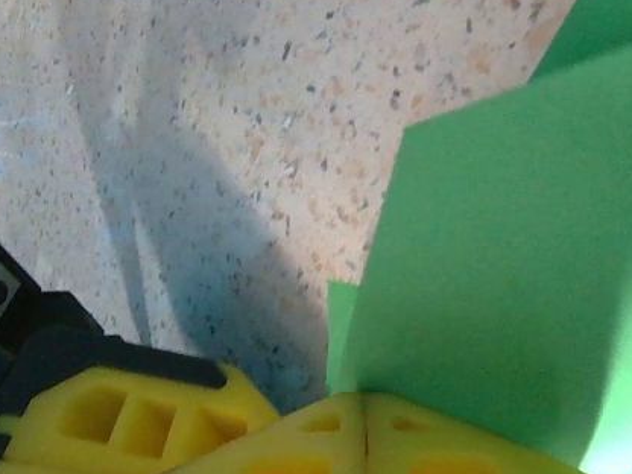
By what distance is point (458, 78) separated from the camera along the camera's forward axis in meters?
0.100

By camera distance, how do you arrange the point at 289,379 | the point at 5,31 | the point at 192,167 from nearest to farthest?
the point at 289,379 → the point at 192,167 → the point at 5,31

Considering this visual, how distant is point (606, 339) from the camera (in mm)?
62

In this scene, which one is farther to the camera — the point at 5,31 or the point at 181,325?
the point at 5,31

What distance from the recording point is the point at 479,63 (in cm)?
9.7

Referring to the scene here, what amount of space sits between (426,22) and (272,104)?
46mm

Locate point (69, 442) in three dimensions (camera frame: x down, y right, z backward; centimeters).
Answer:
(3.6, -4.3, -11.0)

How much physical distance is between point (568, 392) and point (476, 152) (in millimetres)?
30

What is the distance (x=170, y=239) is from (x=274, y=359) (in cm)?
5.5

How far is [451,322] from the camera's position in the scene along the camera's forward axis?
77 mm

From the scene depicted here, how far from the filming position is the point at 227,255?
0.156 metres

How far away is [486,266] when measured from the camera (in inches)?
2.80

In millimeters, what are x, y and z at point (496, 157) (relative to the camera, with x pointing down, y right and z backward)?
(-9, 21, -68)

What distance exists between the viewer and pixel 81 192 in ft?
0.743

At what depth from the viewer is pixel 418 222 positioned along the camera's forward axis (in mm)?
77

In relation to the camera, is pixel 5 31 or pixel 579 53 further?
pixel 5 31

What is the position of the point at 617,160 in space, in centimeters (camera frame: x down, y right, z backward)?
(-0.8, 3.1, -5.8)

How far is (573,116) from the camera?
0.060m

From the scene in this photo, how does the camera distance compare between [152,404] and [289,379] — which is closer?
[152,404]

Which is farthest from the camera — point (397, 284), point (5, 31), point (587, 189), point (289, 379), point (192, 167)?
point (5, 31)

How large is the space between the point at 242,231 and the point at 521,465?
3.82 inches

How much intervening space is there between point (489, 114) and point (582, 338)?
2.7cm

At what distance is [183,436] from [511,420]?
0.064m
